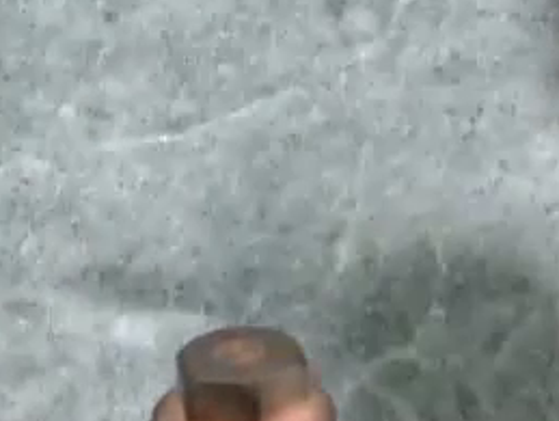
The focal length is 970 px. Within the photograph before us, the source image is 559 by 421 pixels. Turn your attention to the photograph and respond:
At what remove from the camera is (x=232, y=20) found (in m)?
0.22

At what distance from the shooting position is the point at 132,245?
223 mm

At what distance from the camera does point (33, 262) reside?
0.22 metres

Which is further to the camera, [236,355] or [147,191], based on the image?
[147,191]

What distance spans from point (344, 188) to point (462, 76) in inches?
1.45

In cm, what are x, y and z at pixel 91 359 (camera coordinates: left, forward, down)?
(4.4, 22.5, 3.5)

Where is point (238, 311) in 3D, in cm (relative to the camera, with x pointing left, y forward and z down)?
(1.0, 22.6, 2.4)

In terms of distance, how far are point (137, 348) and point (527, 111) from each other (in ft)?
0.35

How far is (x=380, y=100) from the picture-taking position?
225 millimetres

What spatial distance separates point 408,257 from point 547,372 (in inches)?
1.74

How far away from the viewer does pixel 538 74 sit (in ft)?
0.74

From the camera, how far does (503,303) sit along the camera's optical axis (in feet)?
0.76

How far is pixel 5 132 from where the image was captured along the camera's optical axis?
0.719 feet

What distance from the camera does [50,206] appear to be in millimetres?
221

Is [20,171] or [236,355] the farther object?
[20,171]

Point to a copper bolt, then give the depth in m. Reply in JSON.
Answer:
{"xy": [242, 394], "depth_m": 0.107}
